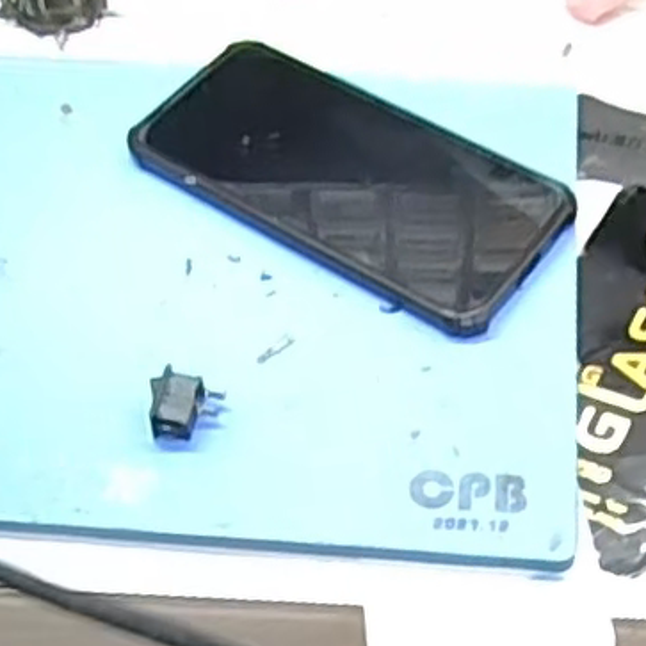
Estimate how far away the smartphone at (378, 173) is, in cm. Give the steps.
Edge pixels: (174, 93), (532, 270)
Physical size across the view ~ 15.3 cm
Size in pixels = sqrt((532 - 174)**2 + (270 - 93)**2) = 399 px
Focal length ~ 1050 px
Depth = focal length * physical size / size in pixels = 1050 * 15.3 / 399 = 40.3 cm
